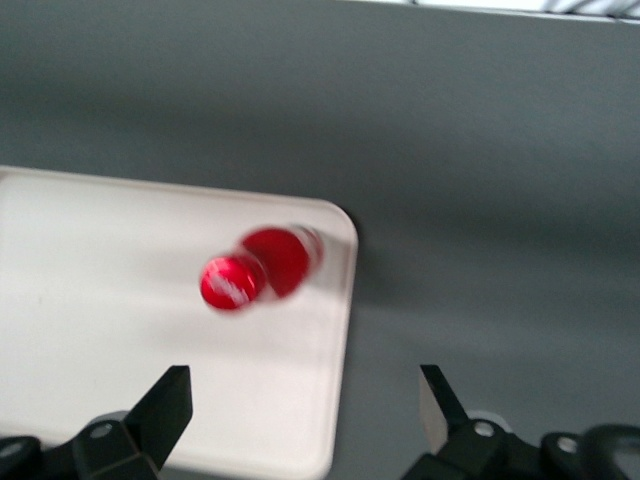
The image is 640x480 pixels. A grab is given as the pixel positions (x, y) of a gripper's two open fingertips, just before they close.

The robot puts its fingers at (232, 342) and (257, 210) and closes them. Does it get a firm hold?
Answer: Yes

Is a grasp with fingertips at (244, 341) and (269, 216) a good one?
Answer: Yes

